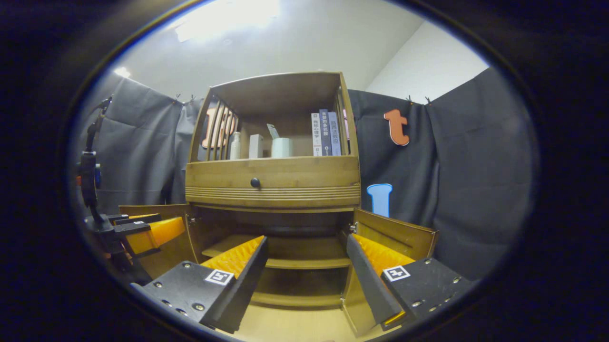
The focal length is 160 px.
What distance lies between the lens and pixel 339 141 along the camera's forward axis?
591 mm

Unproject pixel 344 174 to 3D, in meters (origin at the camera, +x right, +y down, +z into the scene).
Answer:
(0.097, -0.001, 0.368)

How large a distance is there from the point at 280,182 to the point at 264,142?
457mm

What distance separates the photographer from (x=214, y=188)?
36.4cm

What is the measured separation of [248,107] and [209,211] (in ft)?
2.04

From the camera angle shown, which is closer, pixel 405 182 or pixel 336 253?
pixel 336 253

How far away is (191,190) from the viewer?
0.36 metres

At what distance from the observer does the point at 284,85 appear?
572mm

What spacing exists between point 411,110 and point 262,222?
1274 mm

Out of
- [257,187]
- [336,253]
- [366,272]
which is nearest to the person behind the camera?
[366,272]

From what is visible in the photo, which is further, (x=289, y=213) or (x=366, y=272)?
(x=289, y=213)

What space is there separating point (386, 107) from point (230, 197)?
1102 mm

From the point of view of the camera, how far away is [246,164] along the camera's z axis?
1.221 ft

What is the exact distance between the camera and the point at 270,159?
37.4 cm

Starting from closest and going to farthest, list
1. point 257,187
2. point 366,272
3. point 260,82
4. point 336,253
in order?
point 366,272 → point 257,187 → point 336,253 → point 260,82

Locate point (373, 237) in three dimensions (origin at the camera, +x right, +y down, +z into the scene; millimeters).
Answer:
(135, 141, 258)

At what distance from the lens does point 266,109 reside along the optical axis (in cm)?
75.0

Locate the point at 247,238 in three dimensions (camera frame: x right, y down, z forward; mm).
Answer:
(-246, 309, 570)

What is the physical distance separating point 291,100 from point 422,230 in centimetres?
77.0

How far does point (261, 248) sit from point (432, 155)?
106.5cm

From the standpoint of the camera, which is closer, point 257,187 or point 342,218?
point 257,187

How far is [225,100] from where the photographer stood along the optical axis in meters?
0.63

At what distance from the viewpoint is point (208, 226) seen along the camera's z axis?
0.44 meters
